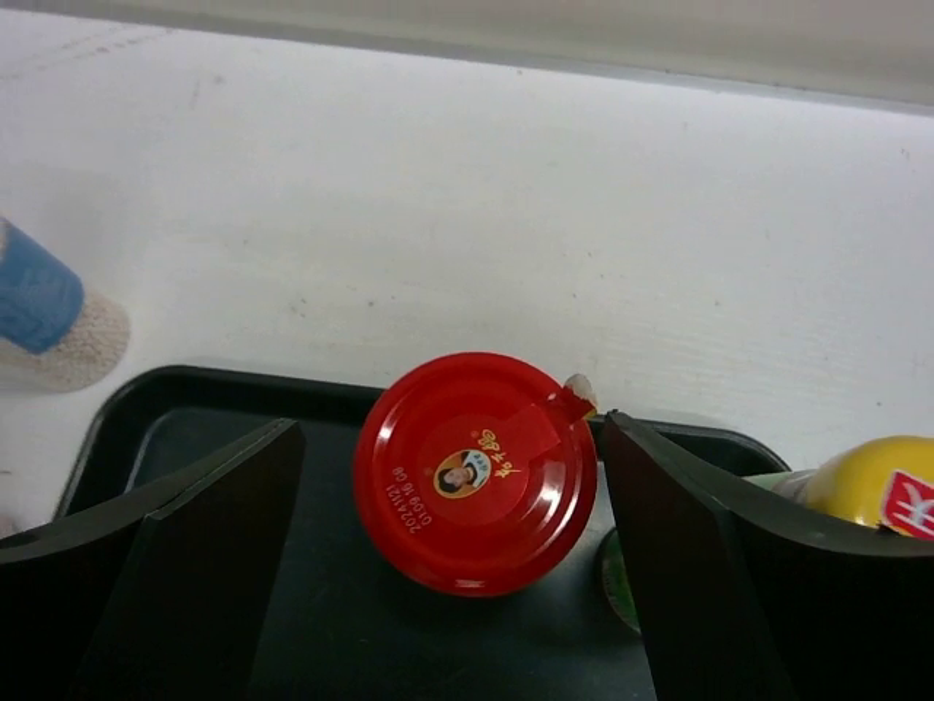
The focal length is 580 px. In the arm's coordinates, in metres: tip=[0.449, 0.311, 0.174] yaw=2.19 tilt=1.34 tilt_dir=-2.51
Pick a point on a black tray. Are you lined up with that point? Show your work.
Black tray: at (175, 438)
Going straight down, the gripper lands at: (452, 439)
Error right in the image ≈ -0.159 m
Error up in the image ≈ 0.049 m
Image right, in the arm's axes = (cos(yaw), sin(yaw)) = (cos(2.19), sin(2.19)) = (-0.580, 0.814)
Image up, in the arm's axes = (-sin(yaw), cos(yaw)) = (-0.814, -0.580)
Move = error right × image right + error up × image up = -0.159 × (-0.580, 0.814) + 0.049 × (-0.814, -0.580) = (0.052, -0.158) m
Target = tip + move = (0.449, 0.311) + (0.052, -0.158) = (0.501, 0.153) m
Distance to move = √(0.052² + (-0.158)²) = 0.166 m
Lined up (within 0.02 m)? 0.166 ≥ 0.02, so no
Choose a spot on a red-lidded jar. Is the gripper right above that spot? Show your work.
Red-lidded jar: at (475, 470)
Going straight down, the gripper lands at: (452, 439)
Error right in the image ≈ 0.006 m
Error up in the image ≈ -0.009 m
Image right, in the arm's axes = (cos(yaw), sin(yaw)) = (cos(2.19), sin(2.19)) = (-0.580, 0.814)
Image up, in the arm's axes = (-sin(yaw), cos(yaw)) = (-0.814, -0.580)
Move = error right × image right + error up × image up = 0.006 × (-0.580, 0.814) + (-0.009) × (-0.814, -0.580) = (0.004, 0.010) m
Target = tip + move = (0.449, 0.311) + (0.004, 0.010) = (0.453, 0.321) m
Distance to move = √(0.004² + 0.010²) = 0.011 m
Lined up (within 0.02 m)? 0.011 < 0.02, so yes
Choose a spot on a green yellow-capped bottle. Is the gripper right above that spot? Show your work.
Green yellow-capped bottle: at (876, 489)
Going straight down, the gripper lands at: (452, 439)
Error right in the image ≈ 0.074 m
Error up in the image ≈ -0.028 m
Image right, in the arm's axes = (cos(yaw), sin(yaw)) = (cos(2.19), sin(2.19)) = (-0.580, 0.814)
Image up, in the arm's axes = (-sin(yaw), cos(yaw)) = (-0.814, -0.580)
Move = error right × image right + error up × image up = 0.074 × (-0.580, 0.814) + (-0.028) × (-0.814, -0.580) = (-0.020, 0.076) m
Target = tip + move = (0.449, 0.311) + (-0.020, 0.076) = (0.429, 0.387) m
Distance to move = √((-0.020)² + 0.076²) = 0.079 m
Lined up (within 0.02 m)? 0.079 ≥ 0.02, so no
